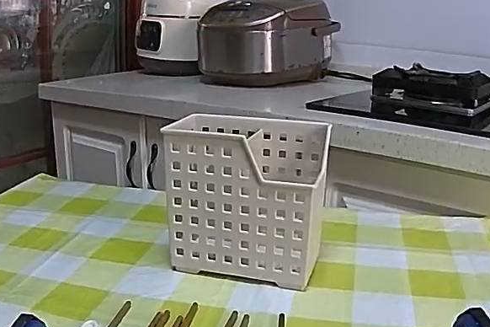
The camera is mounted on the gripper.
Question: How wide must the gripper open to fit around the white basket in centimetres? Reply in plain English.
Answer: Approximately 14.8 centimeters.

